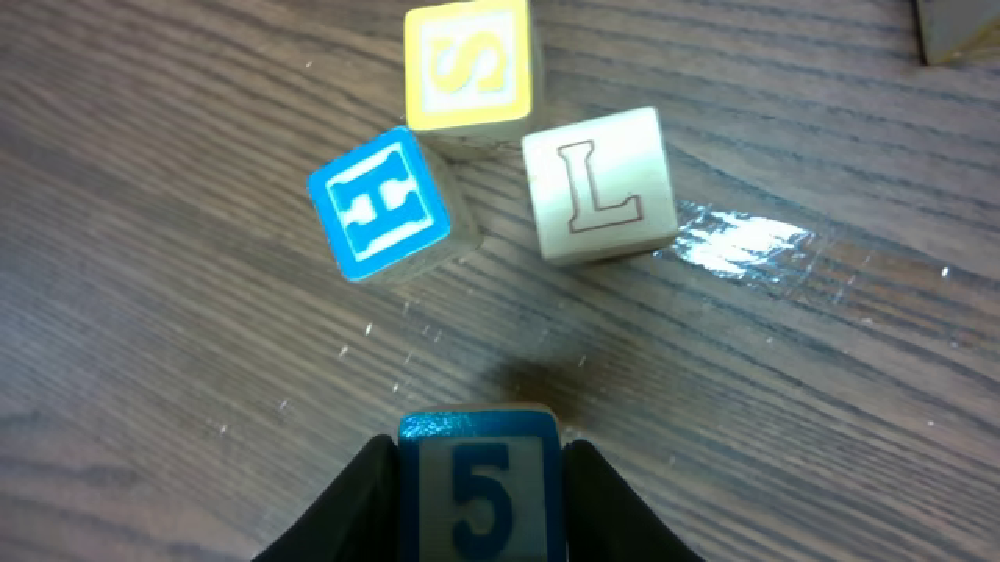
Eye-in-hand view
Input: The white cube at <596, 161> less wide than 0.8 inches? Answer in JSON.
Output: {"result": false}
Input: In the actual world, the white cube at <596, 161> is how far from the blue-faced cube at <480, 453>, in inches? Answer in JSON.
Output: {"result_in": 2.7}
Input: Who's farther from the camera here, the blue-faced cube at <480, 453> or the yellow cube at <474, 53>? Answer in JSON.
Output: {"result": "yellow cube"}
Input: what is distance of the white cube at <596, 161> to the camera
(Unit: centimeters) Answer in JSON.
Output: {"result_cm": 11.3}
